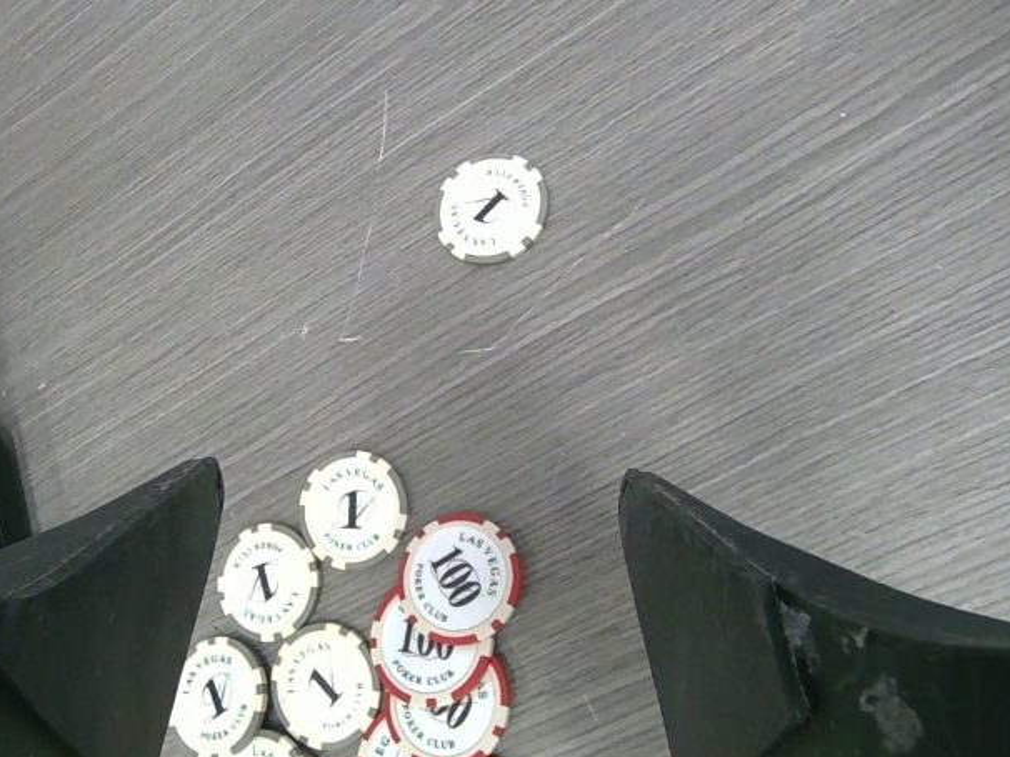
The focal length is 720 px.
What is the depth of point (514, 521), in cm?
22.6
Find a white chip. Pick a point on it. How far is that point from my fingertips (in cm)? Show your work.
Where the fingertips would meet: at (414, 484), depth ≈ 14.9 cm
White chip: at (490, 215), depth ≈ 24.4 cm
Ahead = object depth − fingertip depth = 24.4 − 14.9 = 9.5 cm
Right of the fingertips ≈ 2.4 cm
Down from the fingertips ≈ -8.0 cm
Distance = √(ahead² + right² + down²) = √(9.5² + 2.4² + (-8.0)²) = 12.6 cm
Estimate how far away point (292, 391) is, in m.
0.262
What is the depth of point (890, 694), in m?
0.062
